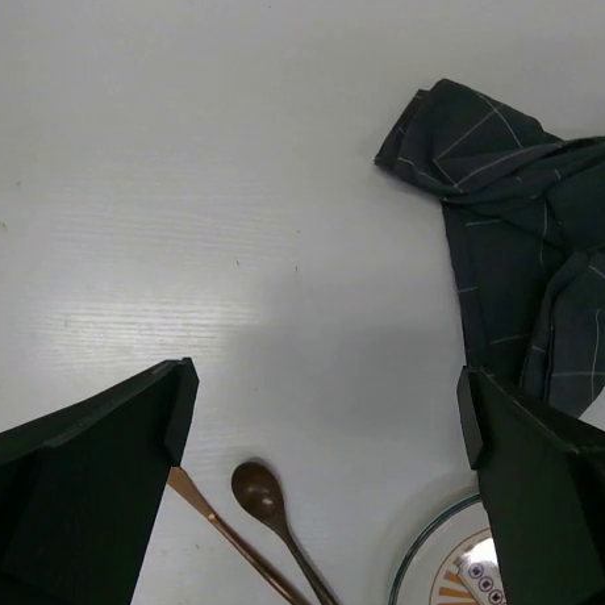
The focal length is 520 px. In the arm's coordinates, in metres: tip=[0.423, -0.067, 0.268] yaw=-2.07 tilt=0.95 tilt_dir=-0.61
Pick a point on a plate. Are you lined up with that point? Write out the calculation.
Plate: pixel (430, 576)
Spot straight below the gripper: (287, 358)
Offset right in the picture ≈ 0.116 m
Offset up in the picture ≈ -0.173 m
Picture right, in the arm's axes = (cos(yaw), sin(yaw)) = (cos(-2.07), sin(-2.07)) = (-0.479, -0.878)
Picture up, in the arm's axes = (-sin(yaw), cos(yaw)) = (0.878, -0.479)
Move = offset right × picture right + offset up × picture up = 0.116 × (-0.479, -0.878) + (-0.173) × (0.878, -0.479) = (-0.207, -0.019) m
Target = tip + move = (0.423, -0.067) + (-0.207, -0.019) = (0.216, -0.086) m
Distance to move = √((-0.207)² + (-0.019)²) = 0.208 m
Lined up (within 0.02 m)? 0.208 ≥ 0.02, so no
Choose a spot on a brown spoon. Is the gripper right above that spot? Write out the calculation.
Brown spoon: pixel (268, 504)
Spot straight below the gripper: (287, 358)
Offset right in the picture ≈ -0.013 m
Offset up in the picture ≈ -0.108 m
Picture right, in the arm's axes = (cos(yaw), sin(yaw)) = (cos(-2.07), sin(-2.07)) = (-0.479, -0.878)
Picture up, in the arm's axes = (-sin(yaw), cos(yaw)) = (0.878, -0.479)
Move = offset right × picture right + offset up × picture up = -0.013 × (-0.479, -0.878) + (-0.108) × (0.878, -0.479) = (-0.089, 0.063) m
Target = tip + move = (0.423, -0.067) + (-0.089, 0.063) = (0.334, -0.004) m
Distance to move = √((-0.089)² + 0.063²) = 0.109 m
Lined up (within 0.02 m)? 0.109 ≥ 0.02, so no
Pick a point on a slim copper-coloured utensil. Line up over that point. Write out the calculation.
Slim copper-coloured utensil: pixel (234, 537)
Spot straight below the gripper: (287, 358)
Offset right in the picture ≈ -0.038 m
Offset up in the picture ≈ -0.136 m
Picture right, in the arm's axes = (cos(yaw), sin(yaw)) = (cos(-2.07), sin(-2.07)) = (-0.479, -0.878)
Picture up, in the arm's axes = (-sin(yaw), cos(yaw)) = (0.878, -0.479)
Move = offset right × picture right + offset up × picture up = -0.038 × (-0.479, -0.878) + (-0.136) × (0.878, -0.479) = (-0.101, 0.099) m
Target = tip + move = (0.423, -0.067) + (-0.101, 0.099) = (0.322, 0.032) m
Distance to move = √((-0.101)² + 0.099²) = 0.141 m
Lined up before moving (within 0.02 m)? 0.141 ≥ 0.02, so no
